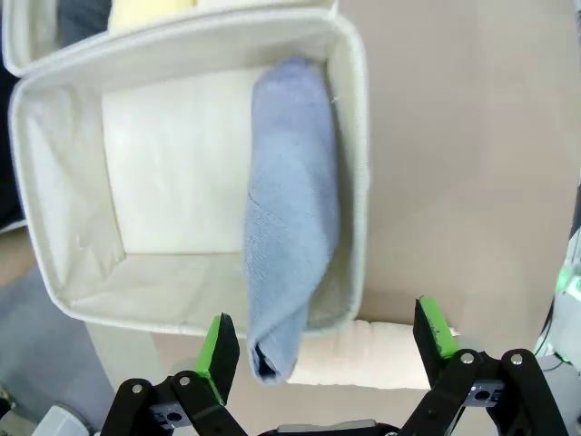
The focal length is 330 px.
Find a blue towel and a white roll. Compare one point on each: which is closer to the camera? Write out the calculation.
Blue towel: pixel (291, 232), depth ~ 21.8 cm
White roll: pixel (369, 354), depth ~ 33.0 cm
Comparison: 21.8 < 33.0
Closer: blue towel
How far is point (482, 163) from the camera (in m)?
0.318
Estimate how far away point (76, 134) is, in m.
0.283
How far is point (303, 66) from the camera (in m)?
0.270
